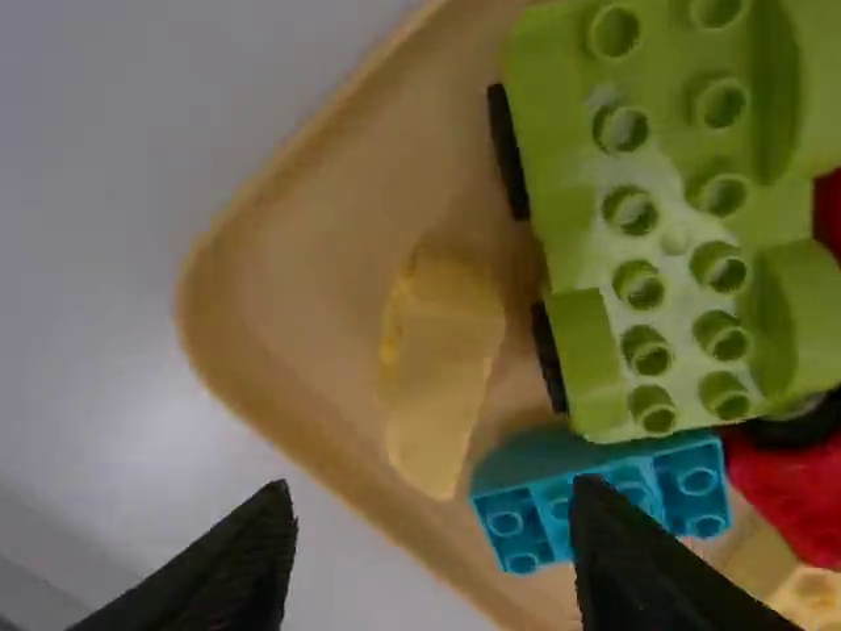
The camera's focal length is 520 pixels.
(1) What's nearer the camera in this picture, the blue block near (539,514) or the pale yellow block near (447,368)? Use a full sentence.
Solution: Of the blue block near (539,514) and the pale yellow block near (447,368), the shallower in depth is the pale yellow block.
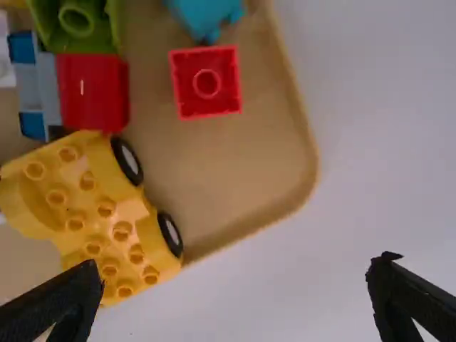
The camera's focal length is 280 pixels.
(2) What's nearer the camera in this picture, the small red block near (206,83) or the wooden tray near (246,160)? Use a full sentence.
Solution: Of the small red block near (206,83) and the wooden tray near (246,160), the shallower in depth is the small red block.
